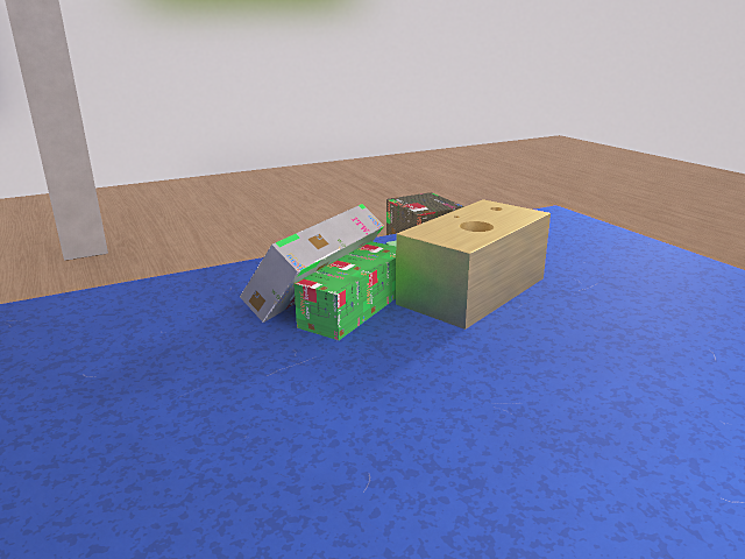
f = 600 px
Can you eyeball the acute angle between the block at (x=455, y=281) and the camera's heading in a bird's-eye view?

41 deg

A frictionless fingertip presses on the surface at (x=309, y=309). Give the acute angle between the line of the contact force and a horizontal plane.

0 deg

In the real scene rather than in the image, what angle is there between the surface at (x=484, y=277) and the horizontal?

90 deg

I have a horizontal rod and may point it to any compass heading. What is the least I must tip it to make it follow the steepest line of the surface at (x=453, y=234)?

0 deg

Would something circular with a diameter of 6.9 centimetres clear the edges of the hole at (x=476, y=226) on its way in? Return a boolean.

false

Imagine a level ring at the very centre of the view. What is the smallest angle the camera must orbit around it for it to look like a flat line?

23 deg

